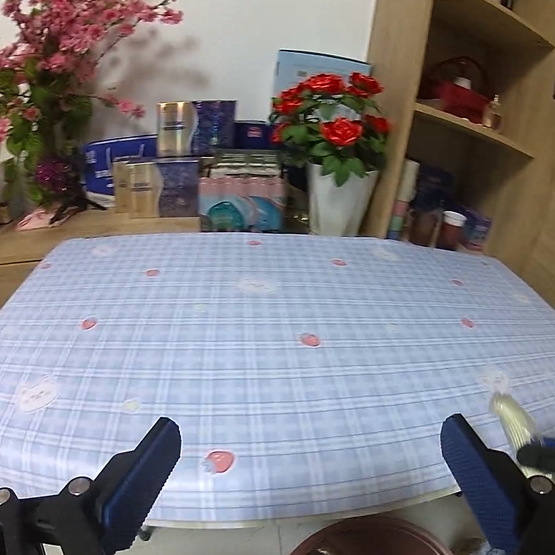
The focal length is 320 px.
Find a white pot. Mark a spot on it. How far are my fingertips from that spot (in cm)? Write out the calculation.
Where the fingertips would meet: at (307, 409), depth ≈ 13.1 cm
White pot: at (337, 209), depth ≈ 73.9 cm
Ahead = object depth - fingertip depth = 73.9 - 13.1 = 60.8 cm
Right of the fingertips ≈ 7.1 cm
Down from the fingertips ≈ -31.1 cm
Total distance = √(ahead² + right² + down²) = √(60.8² + 7.1² + (-31.1)²) = 68.7 cm
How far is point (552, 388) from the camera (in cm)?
41.7
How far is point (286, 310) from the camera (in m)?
0.484
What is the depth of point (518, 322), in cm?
56.9
